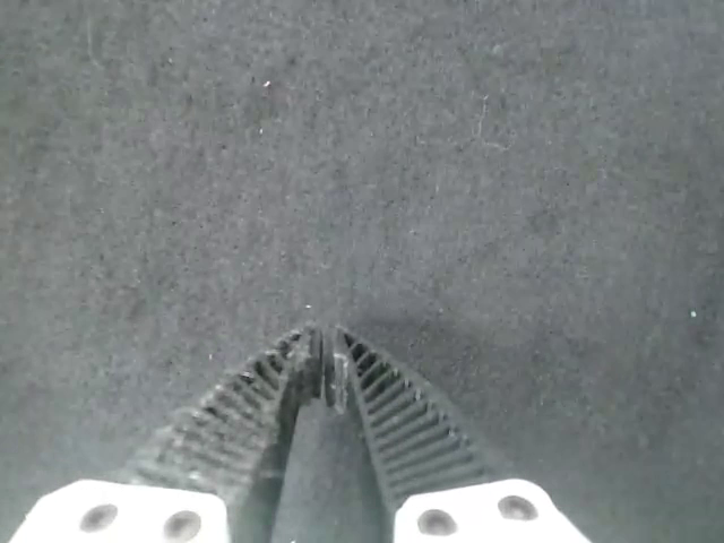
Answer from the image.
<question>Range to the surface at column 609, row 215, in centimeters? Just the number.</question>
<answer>13.5</answer>
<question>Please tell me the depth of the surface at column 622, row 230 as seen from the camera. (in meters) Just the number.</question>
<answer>0.135</answer>
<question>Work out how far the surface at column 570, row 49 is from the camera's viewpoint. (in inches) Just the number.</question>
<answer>5.5</answer>
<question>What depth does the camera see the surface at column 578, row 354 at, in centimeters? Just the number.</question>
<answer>13.5</answer>
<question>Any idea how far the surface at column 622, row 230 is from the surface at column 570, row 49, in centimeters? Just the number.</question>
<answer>5.1</answer>
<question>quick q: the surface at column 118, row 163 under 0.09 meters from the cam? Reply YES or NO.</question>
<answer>NO</answer>
